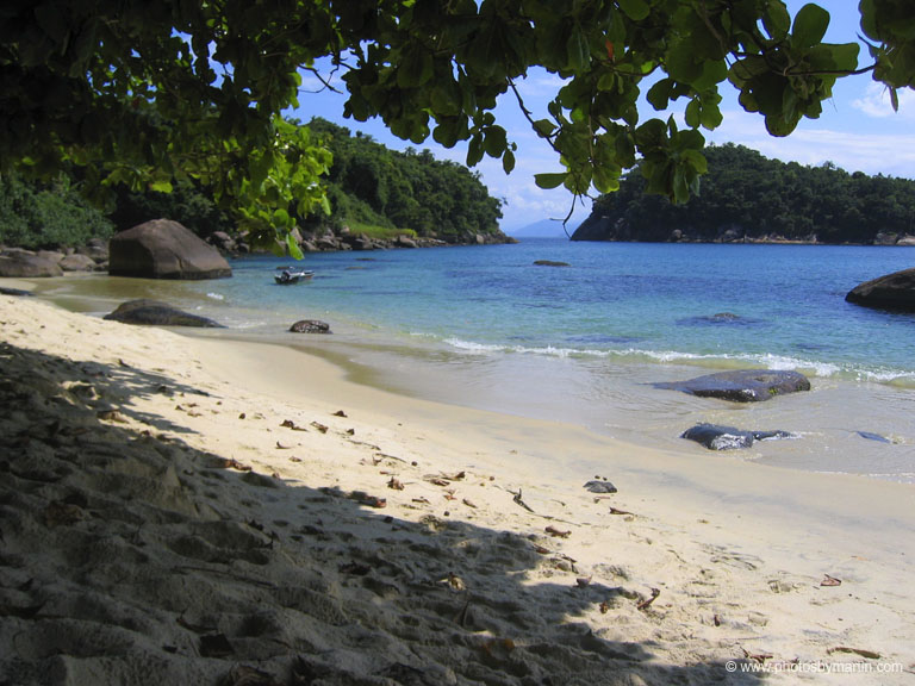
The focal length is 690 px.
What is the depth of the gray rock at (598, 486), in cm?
549.2
